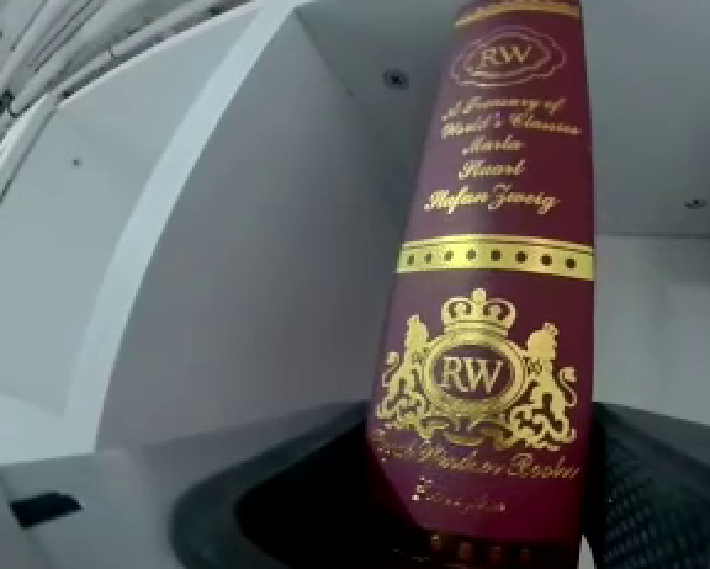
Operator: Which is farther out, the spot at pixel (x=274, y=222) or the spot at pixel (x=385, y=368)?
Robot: spot at pixel (x=274, y=222)
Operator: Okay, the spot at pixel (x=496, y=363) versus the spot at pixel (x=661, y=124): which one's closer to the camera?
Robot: spot at pixel (x=496, y=363)
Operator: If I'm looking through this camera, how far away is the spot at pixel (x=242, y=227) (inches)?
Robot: 6.3
